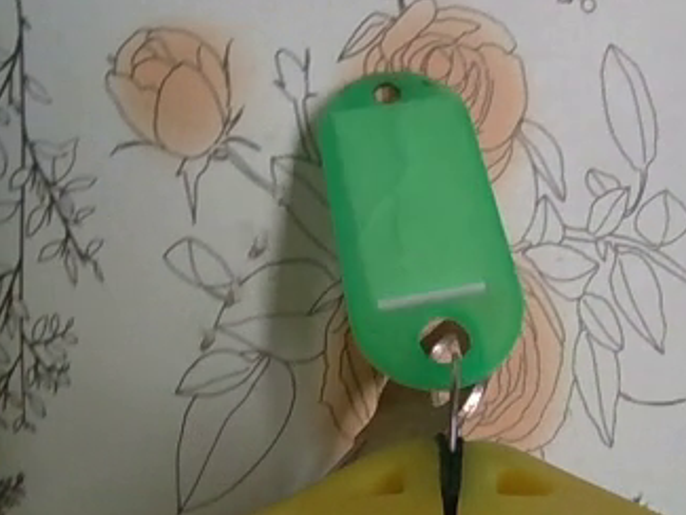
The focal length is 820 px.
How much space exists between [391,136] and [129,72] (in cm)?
3.9

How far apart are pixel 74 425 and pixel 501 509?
0.072 metres

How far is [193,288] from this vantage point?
123 mm

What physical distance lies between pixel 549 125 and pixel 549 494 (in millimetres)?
66

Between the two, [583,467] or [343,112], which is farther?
[583,467]

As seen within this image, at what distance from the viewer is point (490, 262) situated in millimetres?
105

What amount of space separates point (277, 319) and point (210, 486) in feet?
0.086

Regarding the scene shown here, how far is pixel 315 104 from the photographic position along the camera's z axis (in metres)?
0.122

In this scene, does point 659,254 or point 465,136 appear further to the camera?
point 659,254

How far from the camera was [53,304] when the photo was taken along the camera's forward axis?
0.399 feet

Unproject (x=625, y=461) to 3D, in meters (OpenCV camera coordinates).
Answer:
(0.046, 0.033, 0.134)

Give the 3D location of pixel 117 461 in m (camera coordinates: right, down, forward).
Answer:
(-0.032, 0.029, 0.125)

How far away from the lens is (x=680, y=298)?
131 millimetres

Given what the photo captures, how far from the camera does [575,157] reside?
127mm

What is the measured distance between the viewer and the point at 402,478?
0.084 metres

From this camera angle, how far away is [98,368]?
123 millimetres

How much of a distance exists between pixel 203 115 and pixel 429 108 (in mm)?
33

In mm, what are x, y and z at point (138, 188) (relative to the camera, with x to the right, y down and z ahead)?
(-29, -10, 121)

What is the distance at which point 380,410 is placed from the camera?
0.416 feet

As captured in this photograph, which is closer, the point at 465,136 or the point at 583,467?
the point at 465,136
